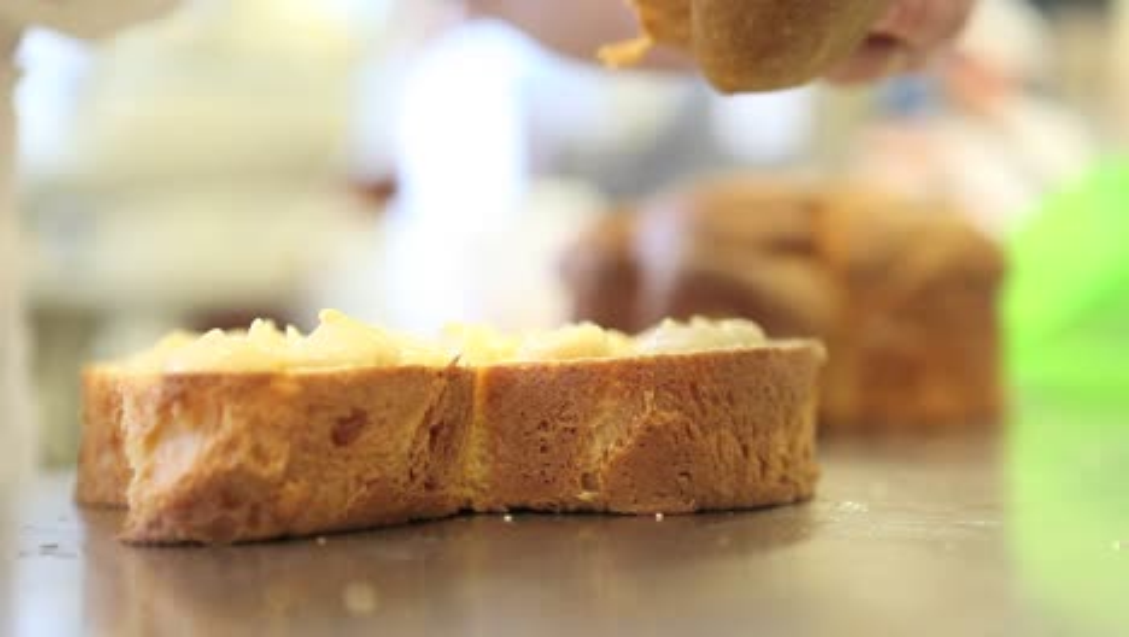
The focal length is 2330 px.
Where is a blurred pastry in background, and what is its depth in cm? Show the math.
Position in the image: (819, 288)
Edge pixels: (592, 230), (997, 341)
Size in pixels = sqrt((997 - 592)^2 + (341 - 230)^2) = 420 px
Physical size: about 15.2 cm
Distance = focal length * physical size / size in pixels = 2330 * 15.2 / 420 = 84.3 cm
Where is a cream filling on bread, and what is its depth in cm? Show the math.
Position in the image: (425, 353)
Edge pixels: (121, 363), (763, 339)
Size in pixels = sqrt((763 - 121)^2 + (363 - 339)^2) = 642 px
Physical size: about 13.8 cm
Distance = focal length * physical size / size in pixels = 2330 * 13.8 / 642 = 50.1 cm
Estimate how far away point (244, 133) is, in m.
1.037
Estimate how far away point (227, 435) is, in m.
0.480
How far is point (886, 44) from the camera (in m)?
0.569
